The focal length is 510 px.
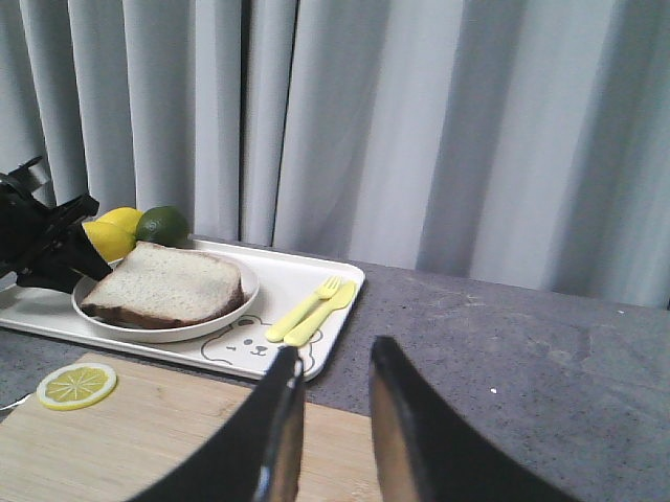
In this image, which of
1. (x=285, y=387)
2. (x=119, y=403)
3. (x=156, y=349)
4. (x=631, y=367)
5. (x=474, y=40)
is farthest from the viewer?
(x=474, y=40)

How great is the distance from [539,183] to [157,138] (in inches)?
21.59

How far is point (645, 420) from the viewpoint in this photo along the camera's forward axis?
1.493ft

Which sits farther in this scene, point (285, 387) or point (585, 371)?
point (585, 371)

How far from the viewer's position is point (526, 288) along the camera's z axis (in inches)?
28.43

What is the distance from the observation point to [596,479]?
389 mm

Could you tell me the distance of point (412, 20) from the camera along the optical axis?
0.652 m

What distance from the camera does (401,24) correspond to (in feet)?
2.181

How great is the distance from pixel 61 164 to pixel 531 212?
0.722m

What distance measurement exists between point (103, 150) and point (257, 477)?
0.851m

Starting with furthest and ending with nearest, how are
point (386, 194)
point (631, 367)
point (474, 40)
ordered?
point (386, 194) > point (474, 40) > point (631, 367)

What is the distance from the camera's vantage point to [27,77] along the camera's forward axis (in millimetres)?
805

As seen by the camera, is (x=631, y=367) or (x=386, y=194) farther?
(x=386, y=194)

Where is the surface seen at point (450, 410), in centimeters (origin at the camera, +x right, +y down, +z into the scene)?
(1.9, 2.7, 8.3)

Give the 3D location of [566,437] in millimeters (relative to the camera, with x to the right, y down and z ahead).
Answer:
(194, 164, 430)

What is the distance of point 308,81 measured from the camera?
680 millimetres

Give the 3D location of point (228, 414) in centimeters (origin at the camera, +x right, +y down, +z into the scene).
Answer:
(-8.1, 13.8, 40.7)

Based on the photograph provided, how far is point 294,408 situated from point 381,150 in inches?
26.51

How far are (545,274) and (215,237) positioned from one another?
480 millimetres

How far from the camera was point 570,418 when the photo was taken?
45.1cm

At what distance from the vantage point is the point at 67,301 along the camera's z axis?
22.99 inches

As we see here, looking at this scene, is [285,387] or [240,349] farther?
[240,349]

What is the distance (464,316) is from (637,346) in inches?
7.23
